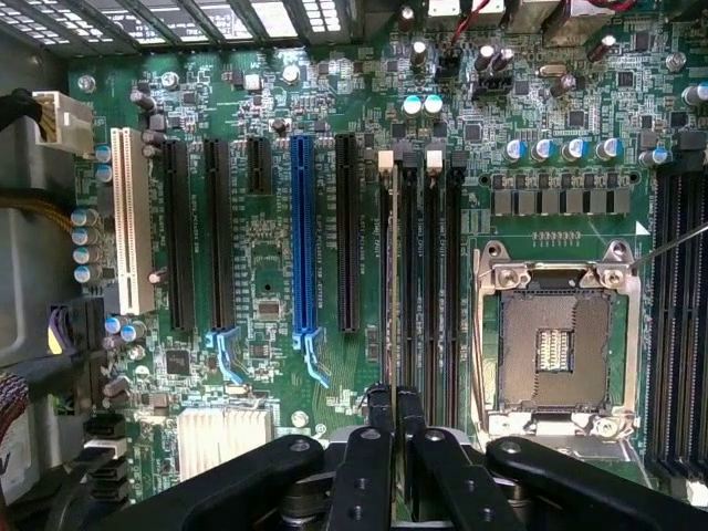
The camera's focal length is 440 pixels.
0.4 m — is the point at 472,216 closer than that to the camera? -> yes
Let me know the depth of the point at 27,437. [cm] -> 19.8 cm
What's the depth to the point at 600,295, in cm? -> 19.7 cm
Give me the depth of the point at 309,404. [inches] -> 8.4 in
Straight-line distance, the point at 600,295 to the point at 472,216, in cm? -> 6.8 cm
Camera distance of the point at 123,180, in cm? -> 19.7 cm
